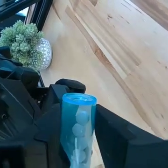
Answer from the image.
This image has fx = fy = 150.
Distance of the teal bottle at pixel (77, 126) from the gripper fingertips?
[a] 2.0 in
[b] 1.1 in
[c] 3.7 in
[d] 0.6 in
[d]
